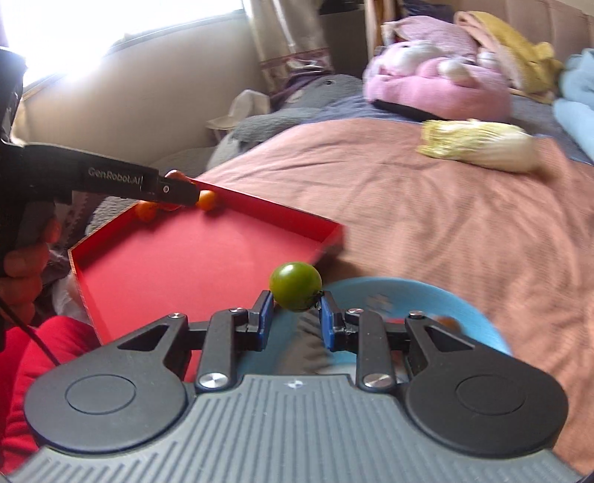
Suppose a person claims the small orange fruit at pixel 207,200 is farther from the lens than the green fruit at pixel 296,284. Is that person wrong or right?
Right

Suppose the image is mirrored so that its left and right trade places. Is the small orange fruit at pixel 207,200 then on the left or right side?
Right

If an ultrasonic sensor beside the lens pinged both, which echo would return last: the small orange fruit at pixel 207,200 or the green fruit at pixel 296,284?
The small orange fruit

